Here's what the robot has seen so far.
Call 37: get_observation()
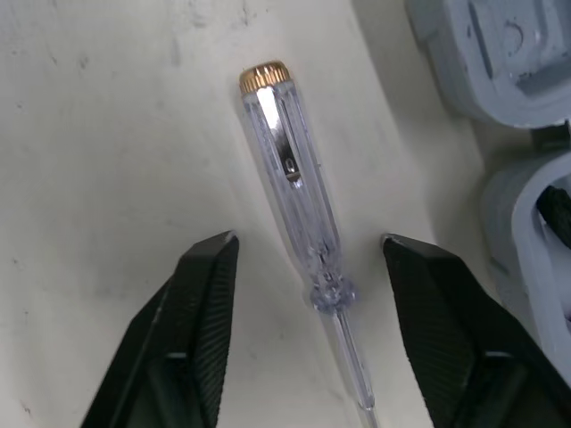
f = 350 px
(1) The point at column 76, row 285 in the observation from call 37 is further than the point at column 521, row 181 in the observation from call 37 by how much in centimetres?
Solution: roughly 2 centimetres
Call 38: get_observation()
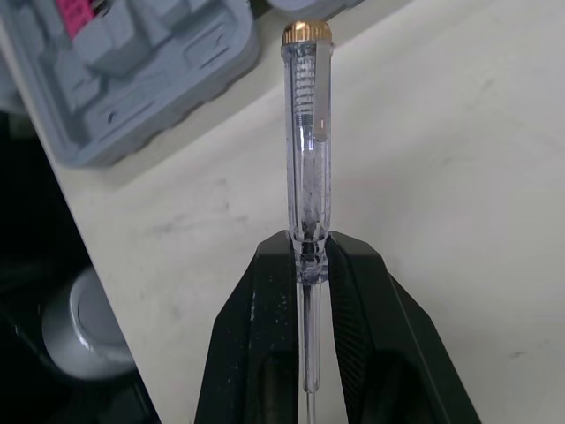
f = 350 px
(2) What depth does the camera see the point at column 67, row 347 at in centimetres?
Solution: roughly 25 centimetres
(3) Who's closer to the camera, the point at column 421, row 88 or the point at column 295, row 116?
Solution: the point at column 295, row 116
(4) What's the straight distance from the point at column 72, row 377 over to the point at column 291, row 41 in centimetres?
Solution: roughly 29 centimetres
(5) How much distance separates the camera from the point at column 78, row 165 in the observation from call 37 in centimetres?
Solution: roughly 9 centimetres
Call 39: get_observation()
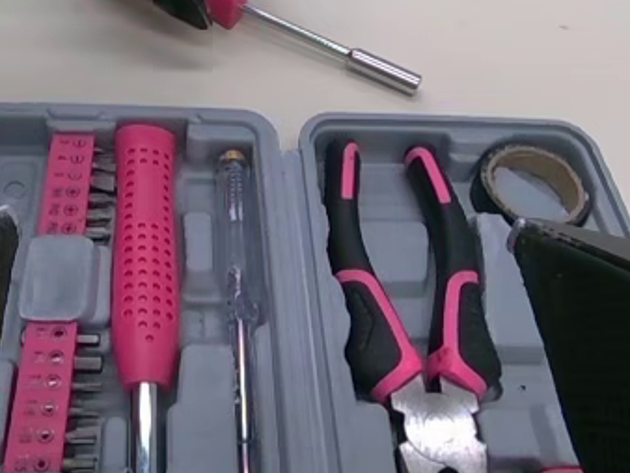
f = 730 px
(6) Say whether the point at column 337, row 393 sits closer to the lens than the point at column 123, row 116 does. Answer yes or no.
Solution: yes
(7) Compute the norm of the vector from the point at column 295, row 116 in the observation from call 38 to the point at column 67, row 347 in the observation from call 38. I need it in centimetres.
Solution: roughly 26 centimetres
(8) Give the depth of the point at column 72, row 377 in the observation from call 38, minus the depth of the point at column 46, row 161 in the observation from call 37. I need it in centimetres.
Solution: 17 centimetres
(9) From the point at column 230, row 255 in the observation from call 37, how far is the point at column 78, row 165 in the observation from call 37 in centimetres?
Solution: roughly 5 centimetres
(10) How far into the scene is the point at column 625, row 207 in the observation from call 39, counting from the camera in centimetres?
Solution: roughly 28 centimetres
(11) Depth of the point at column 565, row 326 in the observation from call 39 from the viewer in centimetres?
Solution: roughly 9 centimetres
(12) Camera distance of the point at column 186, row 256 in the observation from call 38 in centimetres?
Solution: roughly 17 centimetres
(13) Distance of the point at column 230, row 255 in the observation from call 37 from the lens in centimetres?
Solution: roughly 10 centimetres
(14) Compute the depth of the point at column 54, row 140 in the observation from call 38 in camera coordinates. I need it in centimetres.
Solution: roughly 17 centimetres
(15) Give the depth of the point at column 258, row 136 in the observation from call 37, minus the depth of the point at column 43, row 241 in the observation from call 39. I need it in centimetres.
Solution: -14 centimetres
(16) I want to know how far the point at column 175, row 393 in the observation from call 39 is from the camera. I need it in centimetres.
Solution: roughly 22 centimetres
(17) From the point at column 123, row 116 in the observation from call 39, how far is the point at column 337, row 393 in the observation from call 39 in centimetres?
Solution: roughly 13 centimetres
